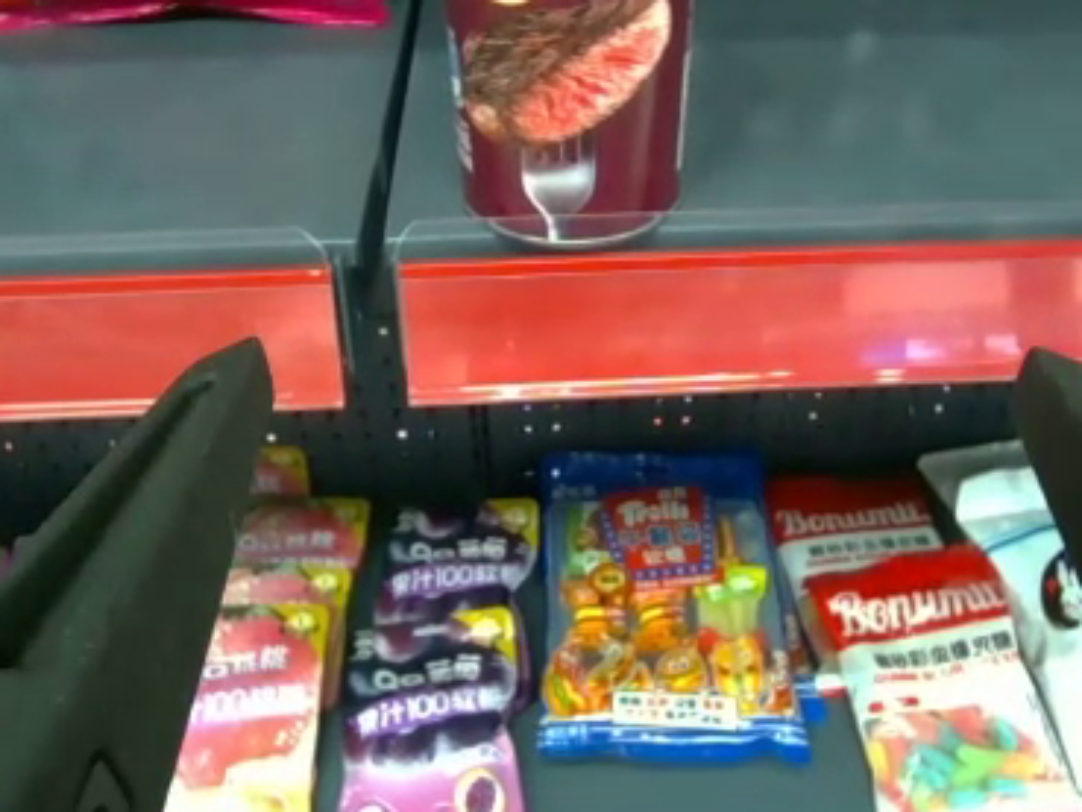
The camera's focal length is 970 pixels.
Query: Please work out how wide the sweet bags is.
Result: roughly 0.154 meters
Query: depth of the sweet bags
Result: roughly 0.639 meters
